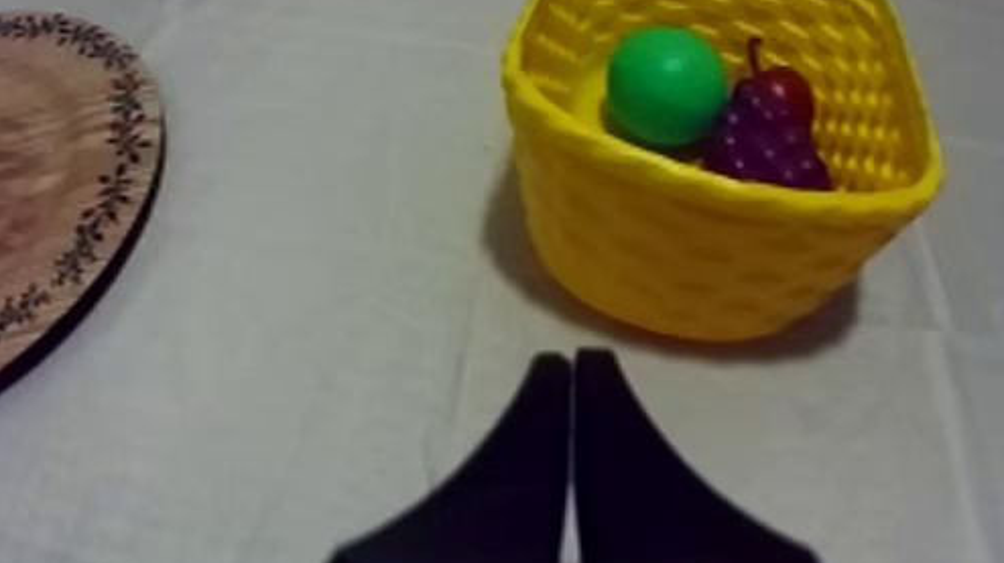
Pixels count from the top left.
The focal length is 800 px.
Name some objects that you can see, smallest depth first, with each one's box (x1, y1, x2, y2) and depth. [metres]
1. green ball: [608, 28, 728, 148]; 0.396 m
2. red cherry: [746, 37, 815, 124]; 0.423 m

